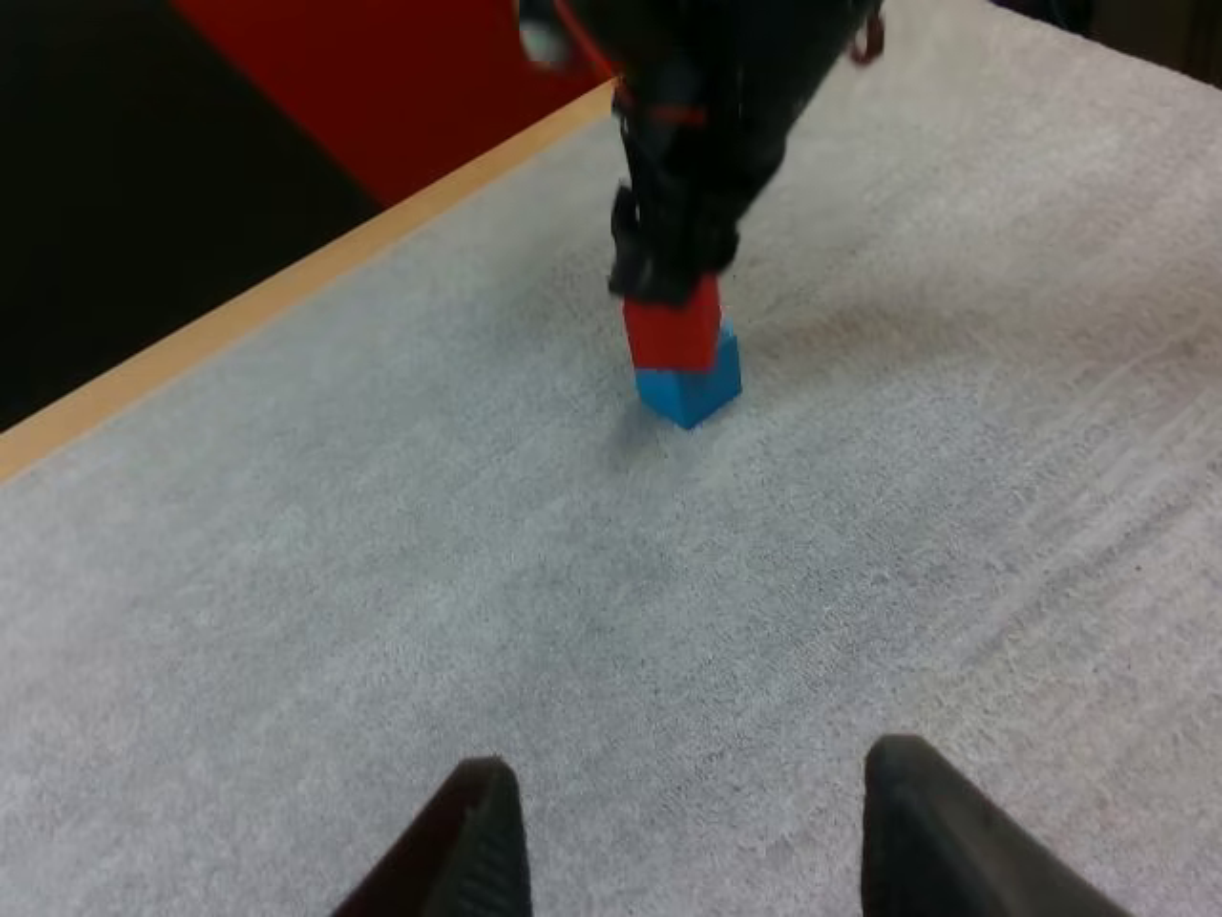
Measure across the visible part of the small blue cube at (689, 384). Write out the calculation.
Physical span ≈ 4.9 cm
Endpoints: (652, 406), (737, 358)
Span in pixels = sqrt((737 - 652)^2 + (406 - 358)^2) = 98 px
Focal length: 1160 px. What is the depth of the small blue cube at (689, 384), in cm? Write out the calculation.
Distance = focal length * physical span / span in pixels = 1160 * 4.9 / 98 = 58.0 cm
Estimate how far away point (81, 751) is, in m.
0.509
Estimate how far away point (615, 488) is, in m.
0.561
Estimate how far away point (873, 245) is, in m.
0.649
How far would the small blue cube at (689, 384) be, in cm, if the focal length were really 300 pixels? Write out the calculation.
Distance = focal length * physical span / span in pixels = 300 * 4.9 / 98 = 15.0 cm
